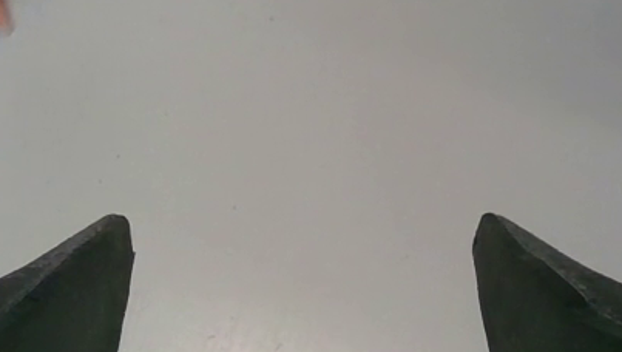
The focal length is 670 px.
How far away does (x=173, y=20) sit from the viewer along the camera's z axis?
35.1cm

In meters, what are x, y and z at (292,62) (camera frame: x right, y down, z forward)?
(-0.009, -0.055, 0.319)

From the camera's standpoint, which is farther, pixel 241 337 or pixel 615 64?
pixel 241 337

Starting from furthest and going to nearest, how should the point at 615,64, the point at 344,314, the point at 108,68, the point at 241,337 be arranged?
the point at 108,68 > the point at 241,337 > the point at 344,314 > the point at 615,64

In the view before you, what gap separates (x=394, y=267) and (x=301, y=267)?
0.147ft

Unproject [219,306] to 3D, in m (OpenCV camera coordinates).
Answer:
(-0.045, 0.064, 0.329)

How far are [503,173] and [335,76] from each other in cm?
8.9

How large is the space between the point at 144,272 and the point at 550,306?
0.277m

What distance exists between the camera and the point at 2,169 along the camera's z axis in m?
0.399

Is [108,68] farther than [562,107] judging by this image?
Yes

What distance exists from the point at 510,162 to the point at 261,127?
11.9 centimetres

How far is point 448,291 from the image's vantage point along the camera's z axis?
11.11 inches

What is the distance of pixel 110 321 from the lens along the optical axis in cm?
13.3

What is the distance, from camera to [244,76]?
33.0cm

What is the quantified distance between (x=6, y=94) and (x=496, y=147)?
292 millimetres

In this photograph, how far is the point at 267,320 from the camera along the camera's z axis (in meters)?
0.318

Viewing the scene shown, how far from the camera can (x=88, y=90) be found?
0.373m

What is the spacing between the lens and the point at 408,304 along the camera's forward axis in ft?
0.949

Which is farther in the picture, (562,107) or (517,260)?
(562,107)

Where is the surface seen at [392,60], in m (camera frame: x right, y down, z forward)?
(0.037, -0.052, 0.298)

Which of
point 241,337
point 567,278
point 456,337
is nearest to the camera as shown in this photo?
point 567,278

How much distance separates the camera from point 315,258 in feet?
1.014

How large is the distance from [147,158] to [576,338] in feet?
0.945
